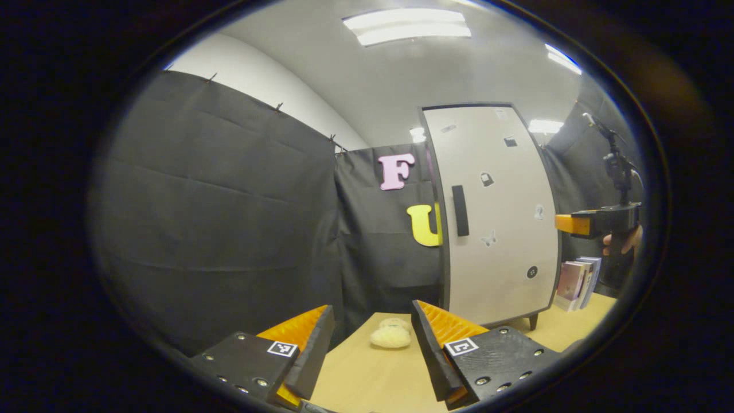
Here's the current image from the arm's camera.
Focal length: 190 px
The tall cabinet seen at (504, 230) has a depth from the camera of 14.8 inches.
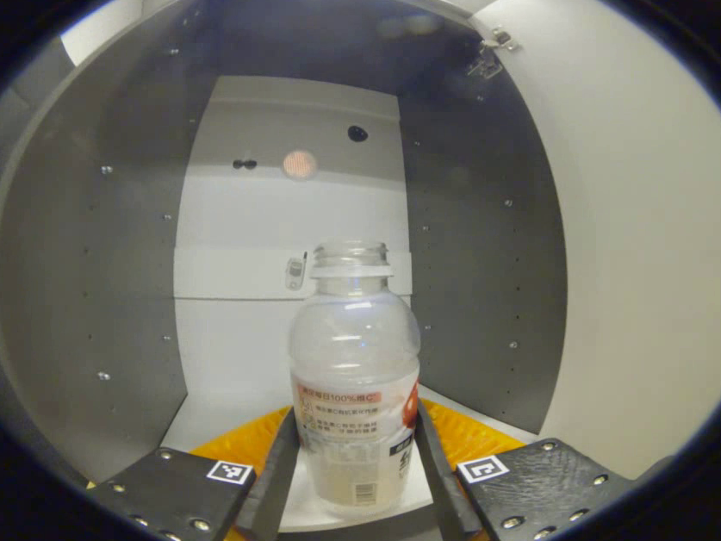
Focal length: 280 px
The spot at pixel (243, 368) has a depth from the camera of 13.6 inches.
